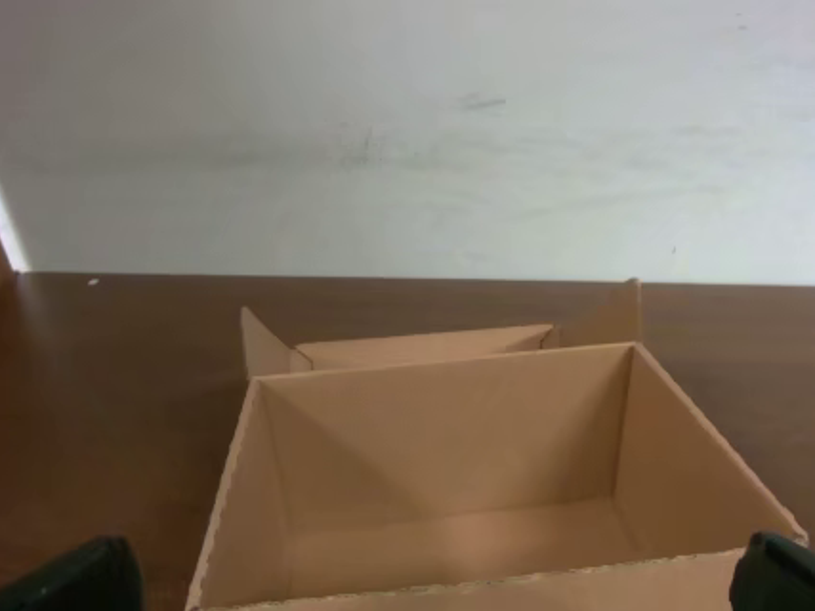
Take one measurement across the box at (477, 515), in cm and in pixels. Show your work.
Real size ~ 19.2 cm
Edges: (212, 515), (791, 515)
Size in pixels = 791 - 212 = 579 px
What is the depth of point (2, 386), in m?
0.492
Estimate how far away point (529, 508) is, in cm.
34.9
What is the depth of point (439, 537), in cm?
33.3
